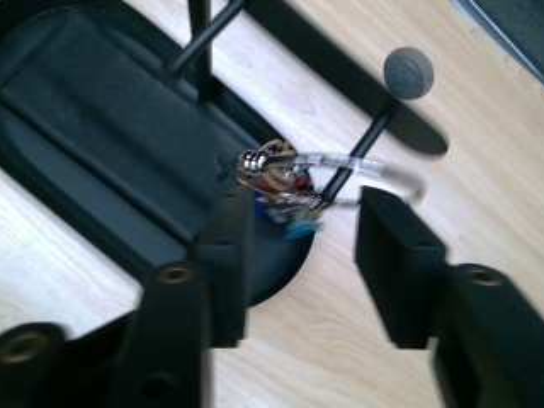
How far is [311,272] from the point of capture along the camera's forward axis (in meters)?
0.316

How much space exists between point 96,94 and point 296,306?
0.240 meters

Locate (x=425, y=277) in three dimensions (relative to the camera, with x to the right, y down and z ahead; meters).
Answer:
(0.032, 0.015, 0.076)

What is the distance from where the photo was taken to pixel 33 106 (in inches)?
11.46

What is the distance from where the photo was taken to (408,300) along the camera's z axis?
7.8cm

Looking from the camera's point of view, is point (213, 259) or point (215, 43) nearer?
point (213, 259)

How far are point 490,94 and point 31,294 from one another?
0.436 m

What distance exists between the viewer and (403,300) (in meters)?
0.078

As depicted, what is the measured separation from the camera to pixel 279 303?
1.019ft

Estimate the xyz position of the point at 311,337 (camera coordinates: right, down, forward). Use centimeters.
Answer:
(3.4, 11.3, 31.3)

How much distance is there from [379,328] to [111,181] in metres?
0.257

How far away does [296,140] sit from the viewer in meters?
0.322

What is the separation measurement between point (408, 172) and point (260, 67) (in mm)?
161

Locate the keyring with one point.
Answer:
(281, 181)

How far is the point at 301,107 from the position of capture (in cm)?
32.3

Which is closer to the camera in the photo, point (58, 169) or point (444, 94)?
point (58, 169)

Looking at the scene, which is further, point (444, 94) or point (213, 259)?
point (444, 94)

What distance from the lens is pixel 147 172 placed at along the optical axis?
0.988ft
